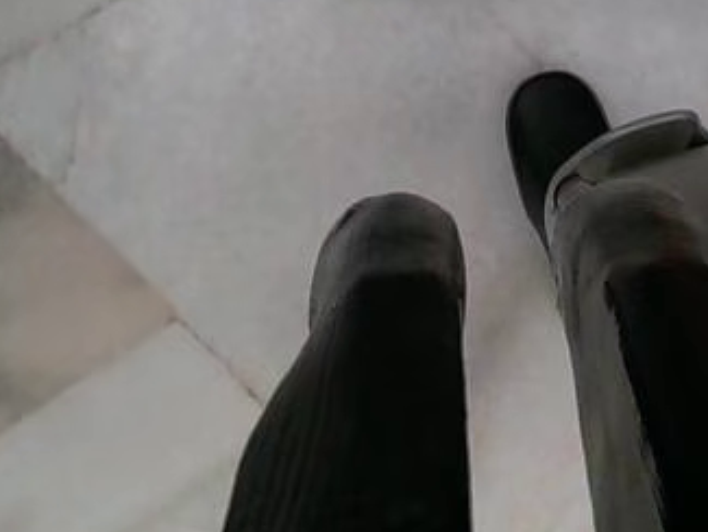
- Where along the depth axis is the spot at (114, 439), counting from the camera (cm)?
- 70.0cm.
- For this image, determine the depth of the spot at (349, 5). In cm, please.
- 59.6cm.
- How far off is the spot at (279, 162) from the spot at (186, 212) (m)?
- 0.078m.
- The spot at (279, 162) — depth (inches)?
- 24.7in.
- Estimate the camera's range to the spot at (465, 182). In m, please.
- 0.612m.
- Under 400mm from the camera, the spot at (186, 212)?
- No.
